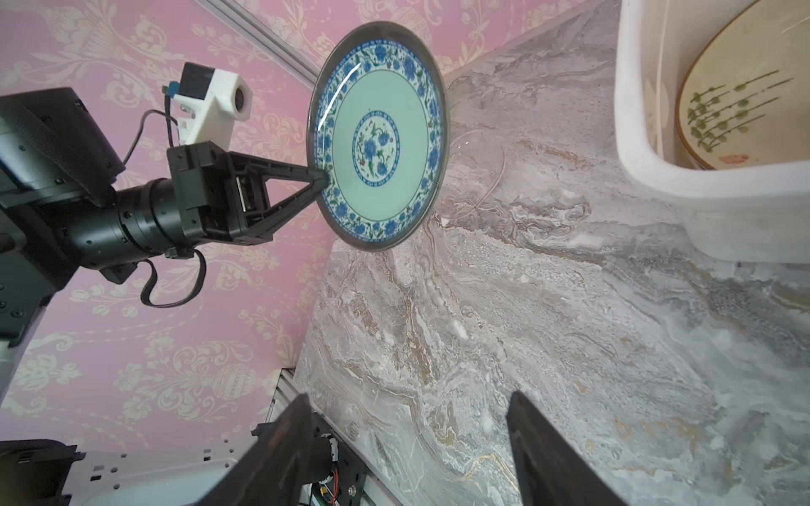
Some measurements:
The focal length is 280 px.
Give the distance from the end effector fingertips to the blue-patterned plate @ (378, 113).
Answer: about 195 mm
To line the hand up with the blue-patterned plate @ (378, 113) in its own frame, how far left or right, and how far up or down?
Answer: 20 mm to the left, 75 mm up
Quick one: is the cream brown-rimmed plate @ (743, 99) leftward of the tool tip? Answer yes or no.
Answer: no
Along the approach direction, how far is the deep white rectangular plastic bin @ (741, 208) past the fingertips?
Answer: about 60 mm
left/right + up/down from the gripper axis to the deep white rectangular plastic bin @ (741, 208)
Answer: 154 mm to the right, 44 mm up
